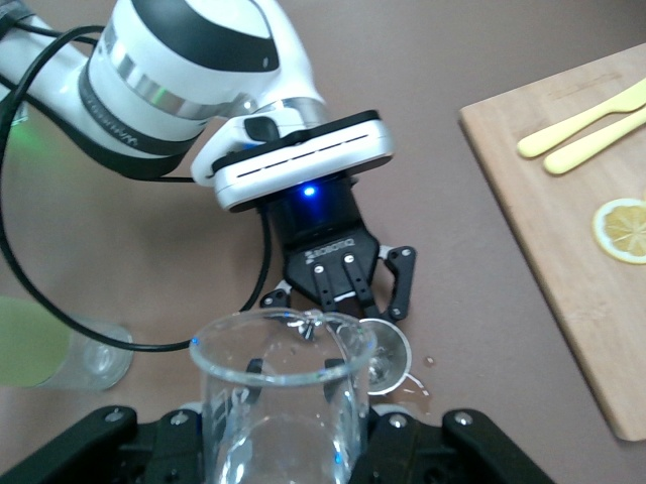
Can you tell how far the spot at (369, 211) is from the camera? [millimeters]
420 millimeters.
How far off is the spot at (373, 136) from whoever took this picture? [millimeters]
232 millimeters.
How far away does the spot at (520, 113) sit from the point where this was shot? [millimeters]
398 millimeters.
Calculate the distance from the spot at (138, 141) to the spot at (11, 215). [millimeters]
432 millimeters.
